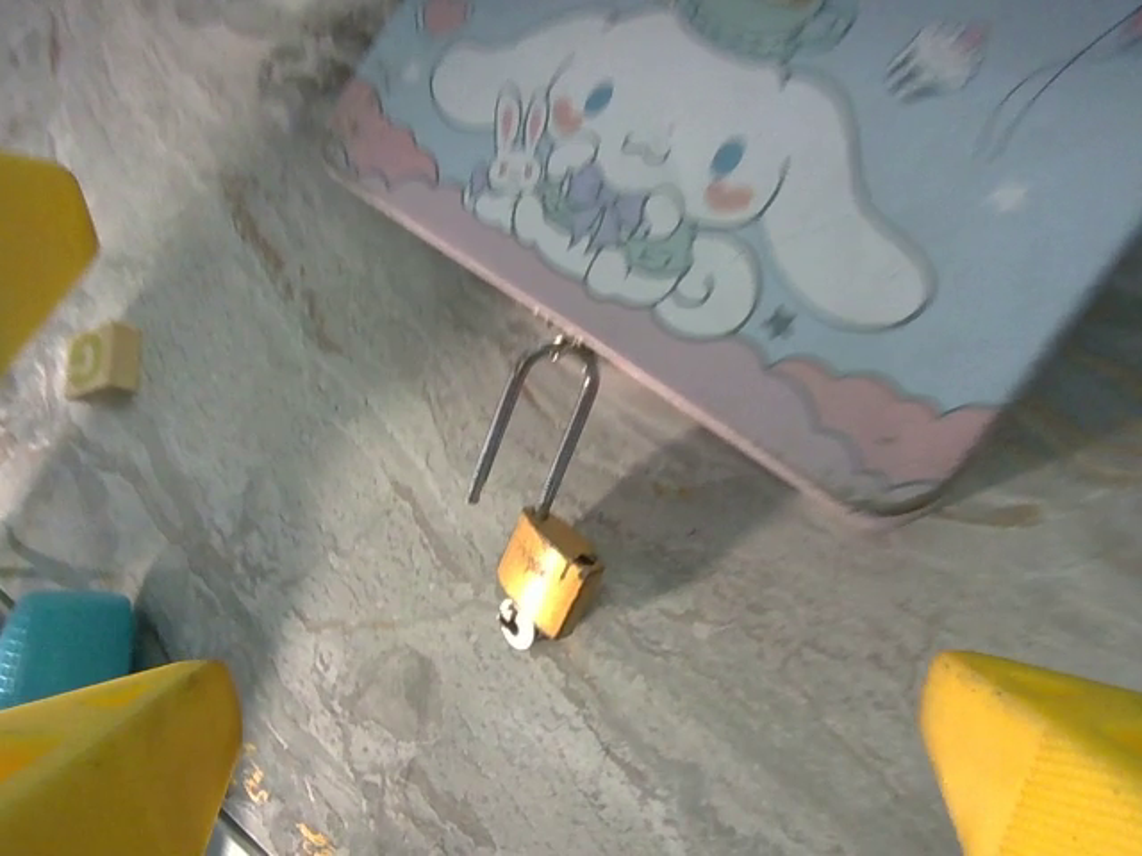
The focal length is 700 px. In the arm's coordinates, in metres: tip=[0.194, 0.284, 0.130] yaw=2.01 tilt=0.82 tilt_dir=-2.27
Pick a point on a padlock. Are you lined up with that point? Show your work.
Padlock: at (548, 575)
Spot straight below the gripper: (746, 659)
Gap right in the picture ≈ -0.048 m
Gap up in the picture ≈ 0.024 m
Picture right, in the arm's axes = (cos(yaw), sin(yaw)) = (cos(2.01), sin(2.01)) = (-0.425, 0.905)
Picture up, in the arm's axes = (-sin(yaw), cos(yaw)) = (-0.905, -0.425)
Move = gap right × picture right + gap up × picture up = -0.048 × (-0.425, 0.905) + 0.024 × (-0.905, -0.425) = (-0.001, -0.054) m
New position = tip + move = (0.194, 0.284) + (-0.001, -0.054) = (0.193, 0.230) m
Distance to move = √((-0.001)² + (-0.054)²) = 0.054 m
Lined up (within 0.02 m)? 0.054 ≥ 0.02, so no
